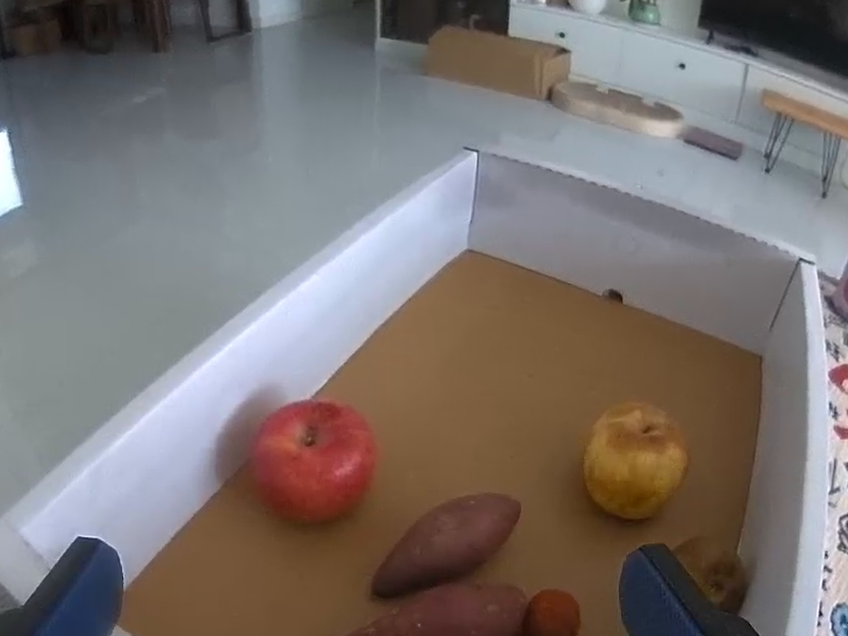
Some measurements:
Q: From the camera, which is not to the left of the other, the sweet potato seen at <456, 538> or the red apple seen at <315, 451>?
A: The sweet potato
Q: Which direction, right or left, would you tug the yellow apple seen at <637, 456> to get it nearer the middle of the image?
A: Left
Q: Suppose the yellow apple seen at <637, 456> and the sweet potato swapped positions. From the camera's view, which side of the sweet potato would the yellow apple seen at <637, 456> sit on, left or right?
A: Left
